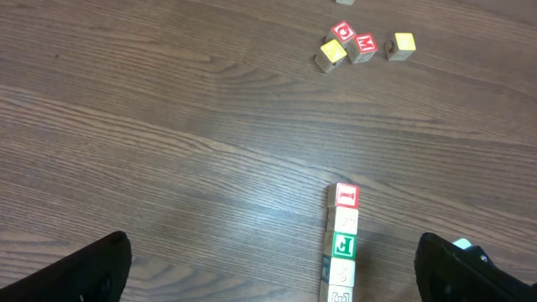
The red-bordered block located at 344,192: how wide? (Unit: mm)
It measures about 37 mm.

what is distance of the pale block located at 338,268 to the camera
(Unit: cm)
I'd say 32 cm.

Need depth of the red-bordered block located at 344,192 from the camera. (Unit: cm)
Around 34 cm.

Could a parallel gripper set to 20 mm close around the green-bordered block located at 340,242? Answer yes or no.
No.

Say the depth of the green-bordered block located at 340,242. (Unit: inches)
Its depth is about 13 in.

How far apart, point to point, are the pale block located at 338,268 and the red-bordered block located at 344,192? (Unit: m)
I'd say 0.09 m.

